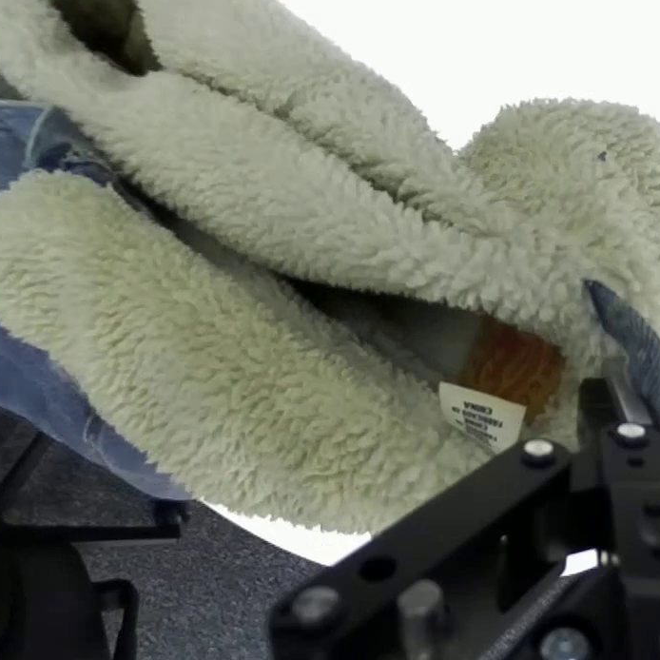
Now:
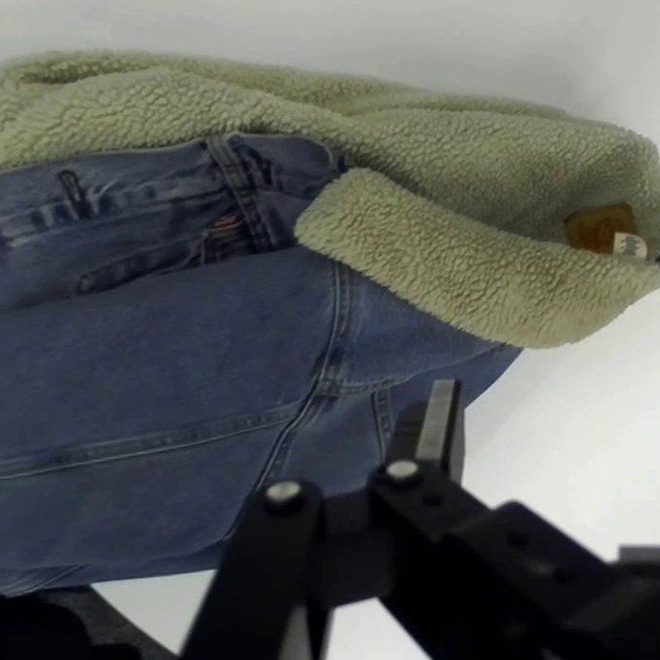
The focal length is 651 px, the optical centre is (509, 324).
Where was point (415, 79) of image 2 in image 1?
out of view
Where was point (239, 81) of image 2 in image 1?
out of view
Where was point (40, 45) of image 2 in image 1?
out of view
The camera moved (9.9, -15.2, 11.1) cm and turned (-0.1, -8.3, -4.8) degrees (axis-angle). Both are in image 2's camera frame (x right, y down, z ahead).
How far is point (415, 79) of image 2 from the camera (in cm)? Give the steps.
In image 1: out of view, so can't triangulate
Estimated depth ≈ 53.5 cm
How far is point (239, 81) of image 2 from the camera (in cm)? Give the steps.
In image 1: out of view, so can't triangulate
Estimated depth ≈ 48.4 cm
